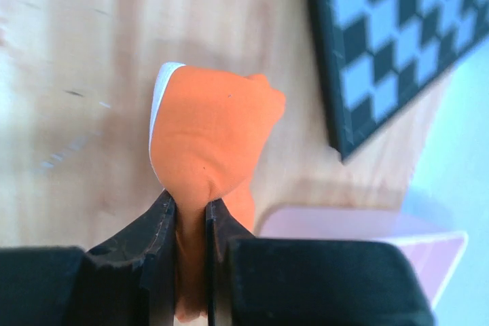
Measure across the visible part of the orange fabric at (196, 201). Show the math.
Actual span ≈ 9.0 cm
Endpoints: (176, 281), (230, 72)
Span in the image = √((230 − 176)² + (281 − 72)²) = 216 px
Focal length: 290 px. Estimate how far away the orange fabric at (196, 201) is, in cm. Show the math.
Depth = focal length × actual span / span in the image = 290 × 9.0 / 216 = 12.1 cm
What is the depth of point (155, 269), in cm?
7.5
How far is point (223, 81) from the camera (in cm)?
12.7
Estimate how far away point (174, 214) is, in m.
0.114
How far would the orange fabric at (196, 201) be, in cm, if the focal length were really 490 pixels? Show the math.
Depth = focal length × actual span / span in the image = 490 × 9.0 / 216 = 20.4 cm
